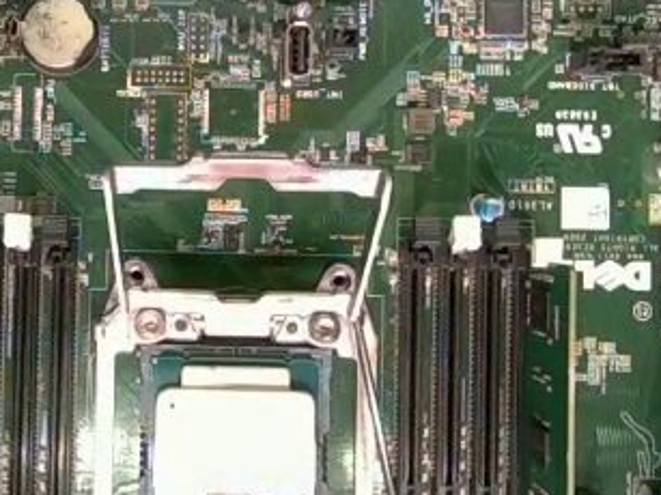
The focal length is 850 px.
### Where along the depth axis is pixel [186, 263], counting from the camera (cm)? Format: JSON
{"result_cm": 23.2}

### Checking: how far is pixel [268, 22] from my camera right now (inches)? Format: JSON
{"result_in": 9.1}

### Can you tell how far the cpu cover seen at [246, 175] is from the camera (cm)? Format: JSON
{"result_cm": 23.1}

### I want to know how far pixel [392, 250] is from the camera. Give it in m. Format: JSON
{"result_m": 0.239}

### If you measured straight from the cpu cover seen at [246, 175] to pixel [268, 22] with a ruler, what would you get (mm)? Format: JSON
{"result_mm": 43}

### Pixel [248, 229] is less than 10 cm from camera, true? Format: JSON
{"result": false}

